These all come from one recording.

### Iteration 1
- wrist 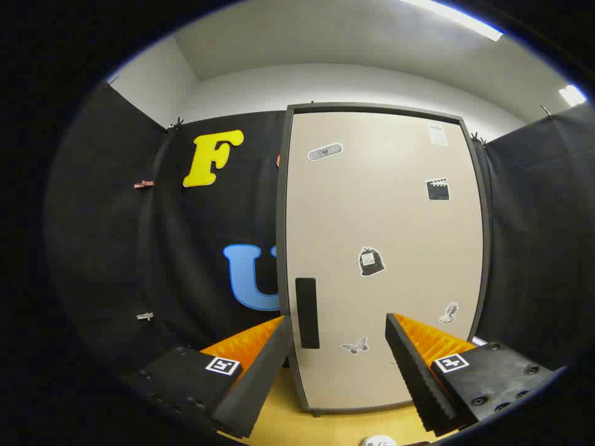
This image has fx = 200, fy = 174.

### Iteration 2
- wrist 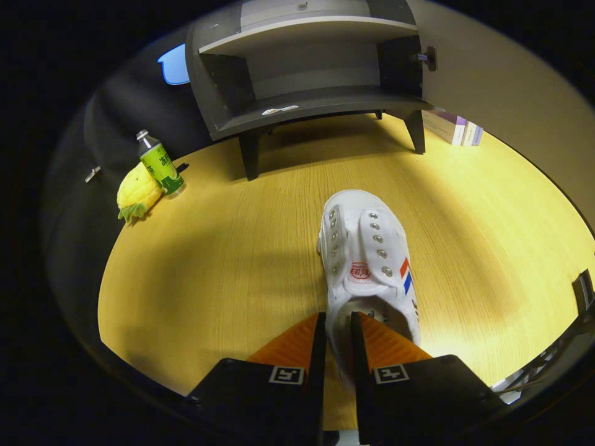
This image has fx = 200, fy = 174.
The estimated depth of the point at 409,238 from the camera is 20.2 cm.
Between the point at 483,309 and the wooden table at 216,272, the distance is 31.3 cm.
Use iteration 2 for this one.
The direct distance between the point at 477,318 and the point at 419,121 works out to 34.2 cm.
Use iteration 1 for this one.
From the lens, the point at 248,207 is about 74.8 cm away.
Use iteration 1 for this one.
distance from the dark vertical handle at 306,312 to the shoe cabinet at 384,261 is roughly 14.1 cm
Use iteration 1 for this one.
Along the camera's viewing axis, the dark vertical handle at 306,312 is 26.7 cm out.
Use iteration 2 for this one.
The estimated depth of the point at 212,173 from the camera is 40.9 cm.
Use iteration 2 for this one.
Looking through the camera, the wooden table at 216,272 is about 23.7 cm away.
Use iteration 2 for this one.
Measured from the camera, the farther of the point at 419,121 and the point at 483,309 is the point at 419,121.
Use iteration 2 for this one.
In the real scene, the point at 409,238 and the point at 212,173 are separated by 40.3 cm, point to point.
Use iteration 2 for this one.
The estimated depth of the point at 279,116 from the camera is 23.8 cm.
